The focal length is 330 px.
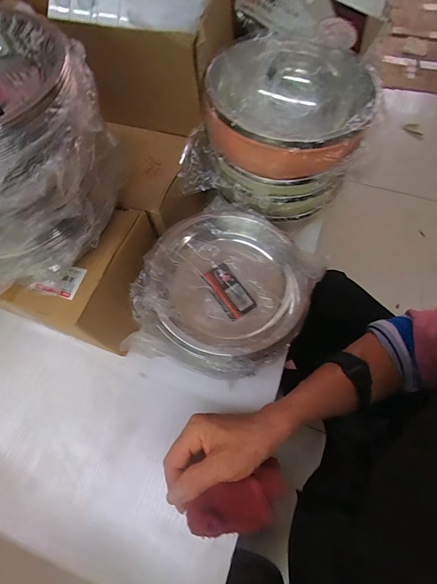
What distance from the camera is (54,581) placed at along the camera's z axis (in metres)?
0.322

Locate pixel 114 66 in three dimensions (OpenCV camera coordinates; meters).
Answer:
(-0.099, -0.215, 0.311)

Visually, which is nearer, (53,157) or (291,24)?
(53,157)

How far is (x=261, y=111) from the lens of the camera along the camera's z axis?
0.365m

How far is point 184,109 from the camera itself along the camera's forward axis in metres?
0.345

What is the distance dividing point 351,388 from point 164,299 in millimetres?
216

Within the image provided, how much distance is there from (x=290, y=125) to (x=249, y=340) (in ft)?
0.831

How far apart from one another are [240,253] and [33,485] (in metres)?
0.342

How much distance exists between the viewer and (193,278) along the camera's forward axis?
0.323 metres

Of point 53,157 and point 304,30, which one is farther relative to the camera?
point 304,30

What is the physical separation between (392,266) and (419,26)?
929mm

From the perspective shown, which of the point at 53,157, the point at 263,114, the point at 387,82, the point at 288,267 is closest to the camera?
the point at 53,157

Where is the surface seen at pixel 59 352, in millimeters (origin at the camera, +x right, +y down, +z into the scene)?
(-202, 77, 415)

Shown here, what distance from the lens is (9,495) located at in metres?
0.356

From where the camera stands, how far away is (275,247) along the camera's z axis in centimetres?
33.0

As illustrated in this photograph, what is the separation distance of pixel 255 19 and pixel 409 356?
40.4 centimetres

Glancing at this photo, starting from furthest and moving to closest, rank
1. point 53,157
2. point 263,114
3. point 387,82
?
1. point 387,82
2. point 263,114
3. point 53,157

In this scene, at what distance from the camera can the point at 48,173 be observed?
0.681ft

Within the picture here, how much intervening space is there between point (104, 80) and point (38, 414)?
37.8 centimetres

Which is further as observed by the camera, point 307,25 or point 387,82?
point 387,82

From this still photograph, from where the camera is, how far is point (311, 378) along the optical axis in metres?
0.355

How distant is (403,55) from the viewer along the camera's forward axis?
1235 millimetres

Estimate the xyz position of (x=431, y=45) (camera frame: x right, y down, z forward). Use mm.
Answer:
(811, -936, 1243)
